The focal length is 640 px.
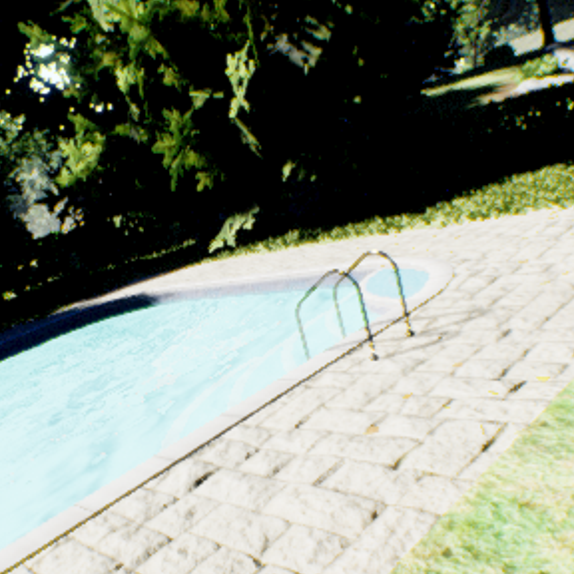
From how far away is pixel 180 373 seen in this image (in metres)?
15.0

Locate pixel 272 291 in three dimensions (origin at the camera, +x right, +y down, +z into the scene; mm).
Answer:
(-377, 175, 13171)

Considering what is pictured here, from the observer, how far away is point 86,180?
62.8 feet

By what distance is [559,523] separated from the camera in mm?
3368

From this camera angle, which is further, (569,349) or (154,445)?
(154,445)

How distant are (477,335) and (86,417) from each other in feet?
33.2

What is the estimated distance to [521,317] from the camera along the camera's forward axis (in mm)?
6688

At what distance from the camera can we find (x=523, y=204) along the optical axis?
13.1 meters

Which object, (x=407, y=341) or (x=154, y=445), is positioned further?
(x=154, y=445)

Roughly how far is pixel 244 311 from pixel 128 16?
764 centimetres

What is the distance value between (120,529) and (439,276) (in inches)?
240

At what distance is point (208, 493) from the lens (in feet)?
14.8

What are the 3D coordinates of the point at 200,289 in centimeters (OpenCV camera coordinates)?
(-205, 14, 1460)

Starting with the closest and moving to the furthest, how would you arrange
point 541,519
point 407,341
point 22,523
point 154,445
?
point 541,519, point 407,341, point 22,523, point 154,445

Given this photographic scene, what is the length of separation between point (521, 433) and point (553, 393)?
2.10 feet

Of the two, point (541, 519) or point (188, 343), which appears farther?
point (188, 343)

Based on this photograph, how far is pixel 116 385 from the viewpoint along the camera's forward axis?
1557cm

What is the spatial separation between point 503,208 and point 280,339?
491 cm

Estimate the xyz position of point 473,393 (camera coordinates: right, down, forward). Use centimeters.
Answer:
(142, 87, 517)

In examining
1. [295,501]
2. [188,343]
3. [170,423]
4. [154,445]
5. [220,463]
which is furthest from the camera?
[188,343]

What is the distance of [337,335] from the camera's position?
9.37m

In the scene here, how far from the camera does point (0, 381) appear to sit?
543 inches

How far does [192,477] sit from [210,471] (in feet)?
0.49
